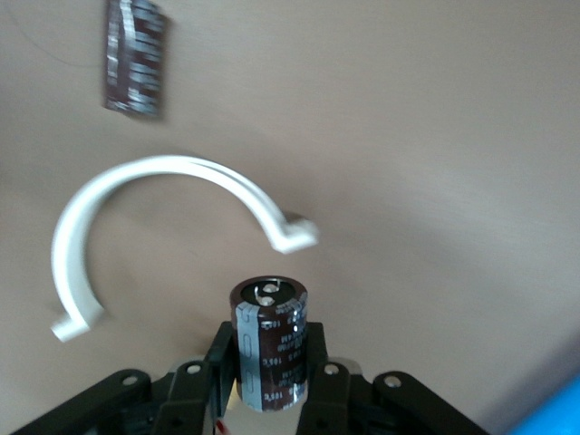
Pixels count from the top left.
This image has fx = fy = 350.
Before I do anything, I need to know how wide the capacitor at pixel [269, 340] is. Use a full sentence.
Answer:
The true width of the capacitor at pixel [269, 340] is 0.026 m.
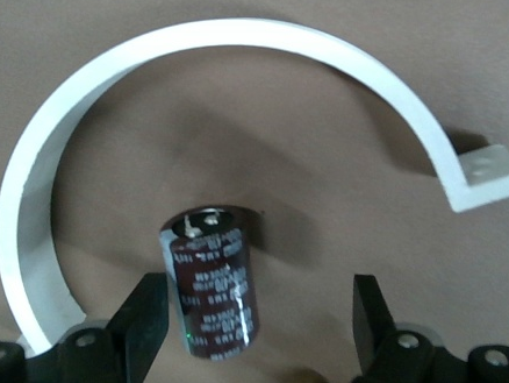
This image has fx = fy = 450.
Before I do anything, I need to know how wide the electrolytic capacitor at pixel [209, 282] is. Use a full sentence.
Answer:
The true width of the electrolytic capacitor at pixel [209, 282] is 0.027 m.
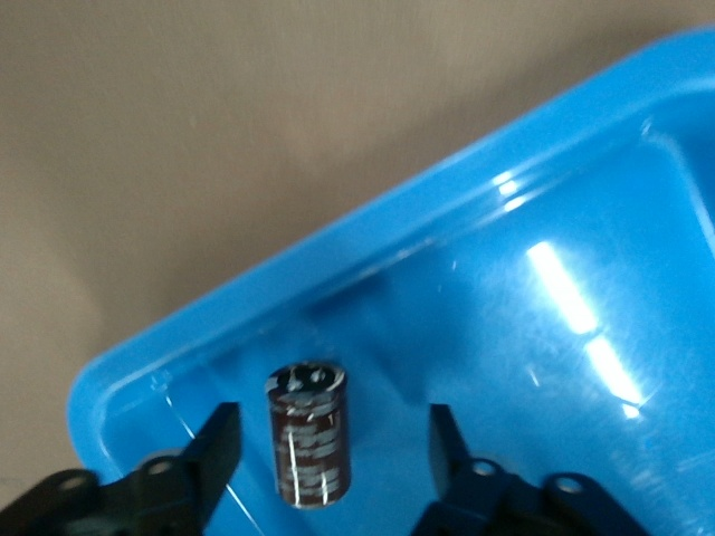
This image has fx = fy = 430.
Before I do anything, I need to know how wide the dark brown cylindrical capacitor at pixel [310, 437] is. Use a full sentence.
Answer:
The true width of the dark brown cylindrical capacitor at pixel [310, 437] is 0.024 m.
